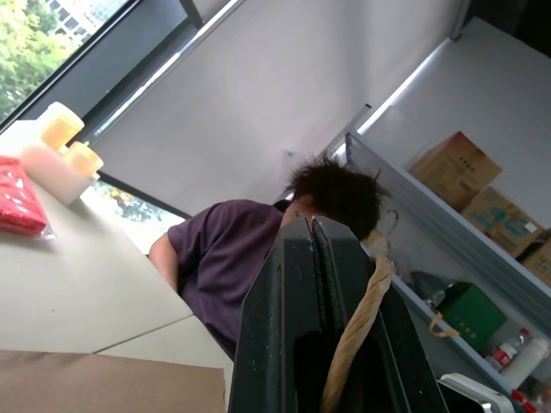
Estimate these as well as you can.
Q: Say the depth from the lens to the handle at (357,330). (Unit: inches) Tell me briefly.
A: The handle at (357,330) sits 2.2 inches from the camera.
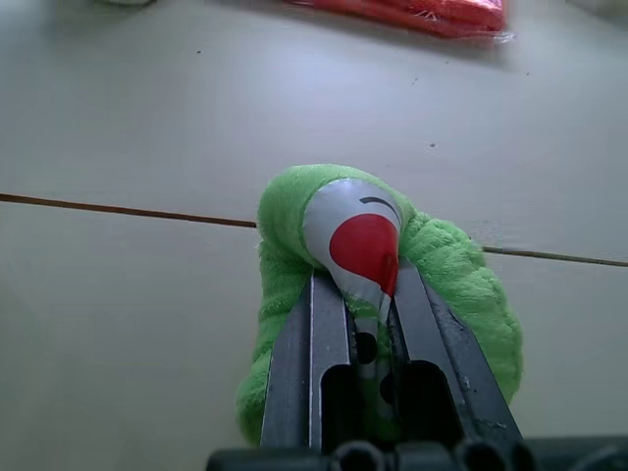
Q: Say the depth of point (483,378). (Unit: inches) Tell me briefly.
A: Point (483,378) sits 2.4 inches from the camera.
